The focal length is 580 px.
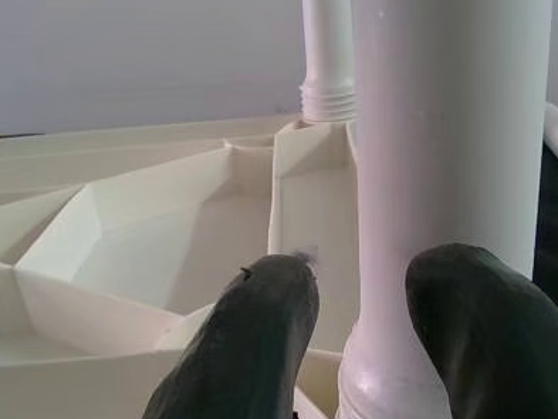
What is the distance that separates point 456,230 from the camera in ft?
0.335

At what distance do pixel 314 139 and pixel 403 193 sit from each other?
0.225 meters

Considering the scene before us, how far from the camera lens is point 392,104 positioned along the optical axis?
100 mm

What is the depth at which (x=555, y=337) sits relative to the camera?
6.7cm

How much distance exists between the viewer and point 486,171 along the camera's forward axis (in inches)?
3.85

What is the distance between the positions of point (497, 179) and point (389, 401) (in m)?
0.047

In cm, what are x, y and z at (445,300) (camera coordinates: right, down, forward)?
(2.5, 1.4, 8.4)

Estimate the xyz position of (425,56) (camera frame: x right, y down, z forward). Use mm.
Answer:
(24, -25, 94)

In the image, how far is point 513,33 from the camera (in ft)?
0.298

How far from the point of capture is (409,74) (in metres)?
0.096

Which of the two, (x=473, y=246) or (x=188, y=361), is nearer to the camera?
(x=188, y=361)

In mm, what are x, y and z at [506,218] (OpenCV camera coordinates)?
(41, 2, 102)

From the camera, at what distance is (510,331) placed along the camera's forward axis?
0.224ft

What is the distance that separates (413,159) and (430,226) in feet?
0.042

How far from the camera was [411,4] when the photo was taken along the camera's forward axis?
0.092 meters

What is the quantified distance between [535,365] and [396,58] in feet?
0.181

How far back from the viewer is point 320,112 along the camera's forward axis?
1.052ft

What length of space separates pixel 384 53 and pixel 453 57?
12 millimetres

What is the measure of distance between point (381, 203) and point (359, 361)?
1.33 inches

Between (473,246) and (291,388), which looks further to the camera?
(473,246)
